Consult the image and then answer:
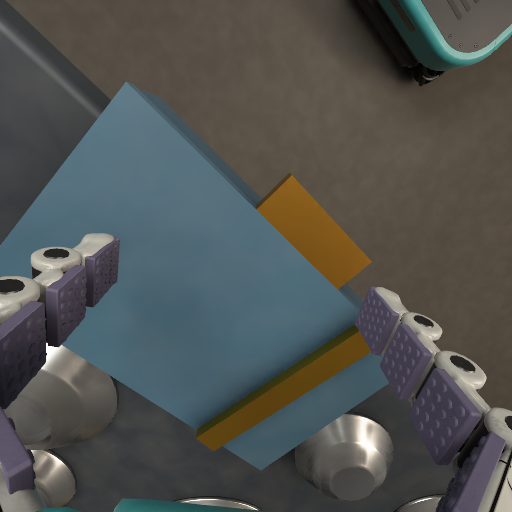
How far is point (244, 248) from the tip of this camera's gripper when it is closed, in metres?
0.048

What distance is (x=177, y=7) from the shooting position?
884 mm

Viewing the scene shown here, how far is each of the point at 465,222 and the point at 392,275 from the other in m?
0.319

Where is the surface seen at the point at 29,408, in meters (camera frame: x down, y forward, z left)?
(0.132, 0.273, 0.196)

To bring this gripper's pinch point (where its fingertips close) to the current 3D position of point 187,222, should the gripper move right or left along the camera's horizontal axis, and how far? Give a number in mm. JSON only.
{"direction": "left", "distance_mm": 35}

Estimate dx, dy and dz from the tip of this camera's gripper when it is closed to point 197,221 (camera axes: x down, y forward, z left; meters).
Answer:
(-0.033, 0.037, 0.030)

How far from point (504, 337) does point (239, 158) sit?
1370 millimetres

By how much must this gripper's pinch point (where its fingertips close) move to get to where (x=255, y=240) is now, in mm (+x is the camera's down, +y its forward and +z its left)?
(-22, 43, -4)

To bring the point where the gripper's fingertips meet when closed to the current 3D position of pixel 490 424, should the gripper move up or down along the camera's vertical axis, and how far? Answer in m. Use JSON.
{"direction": "down", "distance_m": 0.032}

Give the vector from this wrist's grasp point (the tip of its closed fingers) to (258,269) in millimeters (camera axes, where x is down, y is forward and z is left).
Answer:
(-4, 50, -6)

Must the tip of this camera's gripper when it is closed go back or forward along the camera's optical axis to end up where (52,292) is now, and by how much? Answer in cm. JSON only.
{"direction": "back", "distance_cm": 5.5}

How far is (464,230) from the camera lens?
1.179 m

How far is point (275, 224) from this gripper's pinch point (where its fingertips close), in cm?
5.3

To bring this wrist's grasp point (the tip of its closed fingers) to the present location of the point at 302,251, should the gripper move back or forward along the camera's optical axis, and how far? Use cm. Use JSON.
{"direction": "forward", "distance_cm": 4.7}

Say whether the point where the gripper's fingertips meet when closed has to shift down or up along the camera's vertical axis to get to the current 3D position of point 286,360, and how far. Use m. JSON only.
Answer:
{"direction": "down", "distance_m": 0.063}

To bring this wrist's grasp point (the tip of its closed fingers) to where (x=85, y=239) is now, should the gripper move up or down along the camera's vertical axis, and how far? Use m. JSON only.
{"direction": "up", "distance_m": 0.019}

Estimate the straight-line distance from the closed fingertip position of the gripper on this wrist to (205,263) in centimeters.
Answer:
5.5

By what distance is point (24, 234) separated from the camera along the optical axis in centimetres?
18.5

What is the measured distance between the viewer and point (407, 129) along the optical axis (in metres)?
1.033

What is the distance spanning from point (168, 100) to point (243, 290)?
953mm
